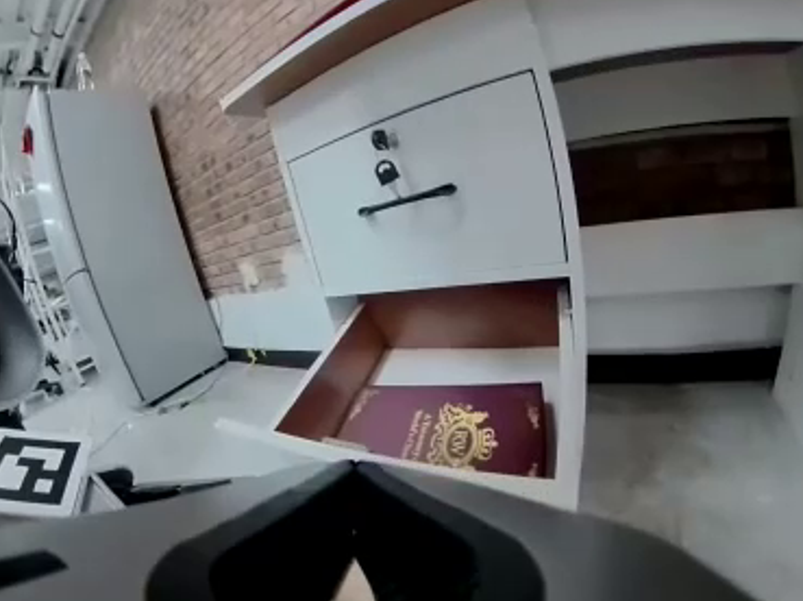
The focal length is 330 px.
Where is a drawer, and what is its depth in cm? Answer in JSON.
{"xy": [471, 153], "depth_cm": 28.2}
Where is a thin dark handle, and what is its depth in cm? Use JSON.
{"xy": [447, 188], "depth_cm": 29.4}
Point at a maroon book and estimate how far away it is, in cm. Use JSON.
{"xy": [490, 427], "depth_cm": 29.3}
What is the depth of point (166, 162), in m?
1.507
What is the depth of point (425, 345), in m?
0.499
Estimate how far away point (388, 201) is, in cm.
32.8
